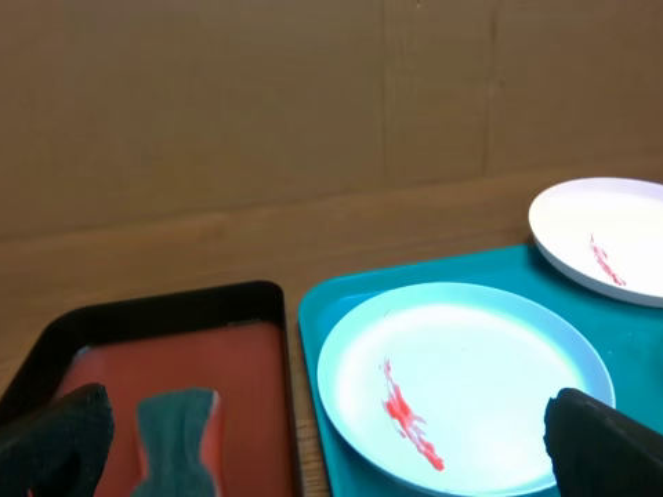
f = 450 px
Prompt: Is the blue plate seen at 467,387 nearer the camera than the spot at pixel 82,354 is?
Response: Yes

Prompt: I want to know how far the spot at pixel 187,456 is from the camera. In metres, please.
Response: 0.253 m

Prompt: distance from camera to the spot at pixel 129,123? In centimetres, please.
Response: 55.5 cm

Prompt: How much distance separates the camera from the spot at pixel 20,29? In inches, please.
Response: 19.5 in

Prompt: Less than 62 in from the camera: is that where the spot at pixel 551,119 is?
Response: Yes

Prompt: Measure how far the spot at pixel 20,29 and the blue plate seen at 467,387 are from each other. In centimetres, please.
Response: 58.7 cm

